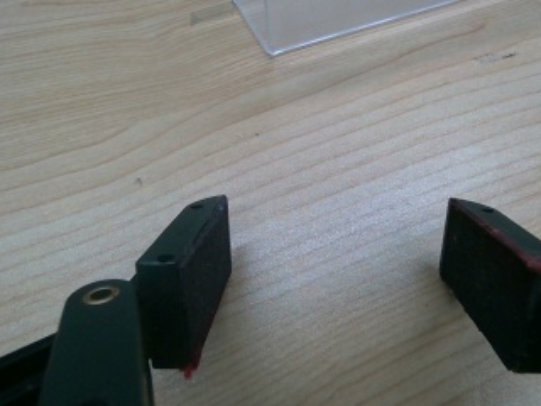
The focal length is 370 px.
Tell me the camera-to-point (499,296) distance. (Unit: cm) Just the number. 8.7
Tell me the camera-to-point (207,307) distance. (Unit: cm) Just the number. 9.1
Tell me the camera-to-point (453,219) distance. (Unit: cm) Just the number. 12.3
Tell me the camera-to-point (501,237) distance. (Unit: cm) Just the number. 8.6
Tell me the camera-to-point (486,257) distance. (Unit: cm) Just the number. 9.3
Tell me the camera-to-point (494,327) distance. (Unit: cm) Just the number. 9.0
